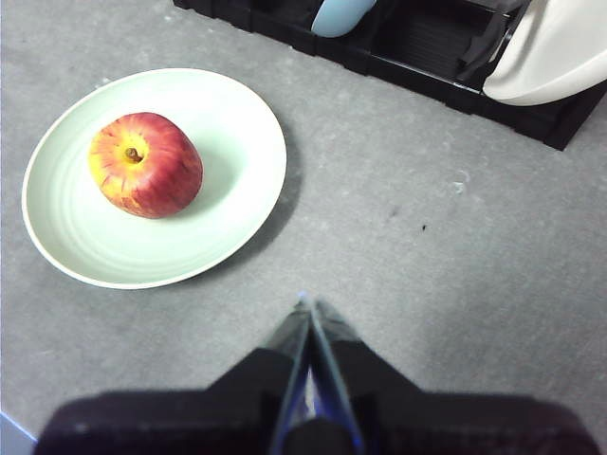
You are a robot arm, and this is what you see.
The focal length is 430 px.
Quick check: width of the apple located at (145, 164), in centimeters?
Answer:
about 6.5cm
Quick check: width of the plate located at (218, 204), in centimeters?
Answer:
about 19.5cm
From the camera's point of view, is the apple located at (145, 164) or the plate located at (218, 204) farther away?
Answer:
the plate
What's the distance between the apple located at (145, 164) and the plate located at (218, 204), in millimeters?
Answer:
about 70mm
